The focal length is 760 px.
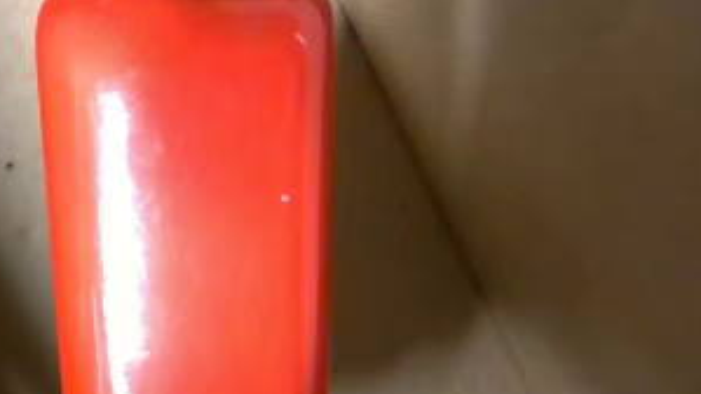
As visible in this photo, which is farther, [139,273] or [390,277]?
[390,277]

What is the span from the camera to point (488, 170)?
14.0cm

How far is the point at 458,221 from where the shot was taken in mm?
163

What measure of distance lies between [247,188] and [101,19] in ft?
0.055

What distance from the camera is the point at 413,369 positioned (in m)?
0.174

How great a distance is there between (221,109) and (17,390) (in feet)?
0.378

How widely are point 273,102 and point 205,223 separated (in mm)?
11

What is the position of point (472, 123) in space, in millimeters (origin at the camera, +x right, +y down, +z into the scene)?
(20, -12, 136)

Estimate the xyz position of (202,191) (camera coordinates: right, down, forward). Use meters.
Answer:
(-0.011, 0.000, 0.058)

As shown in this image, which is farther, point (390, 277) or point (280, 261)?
point (390, 277)

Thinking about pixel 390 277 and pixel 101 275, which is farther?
pixel 390 277

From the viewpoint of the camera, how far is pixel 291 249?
2.35 inches

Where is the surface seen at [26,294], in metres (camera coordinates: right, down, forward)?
(-0.065, 0.020, 0.145)

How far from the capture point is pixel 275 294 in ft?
0.196

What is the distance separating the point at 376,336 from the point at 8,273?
0.080 meters

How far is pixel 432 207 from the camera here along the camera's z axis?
17.1cm

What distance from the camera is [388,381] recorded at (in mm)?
172

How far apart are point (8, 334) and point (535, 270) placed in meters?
0.103

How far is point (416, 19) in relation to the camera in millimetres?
134

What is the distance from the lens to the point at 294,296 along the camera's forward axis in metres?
0.060

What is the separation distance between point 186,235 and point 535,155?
0.078 meters
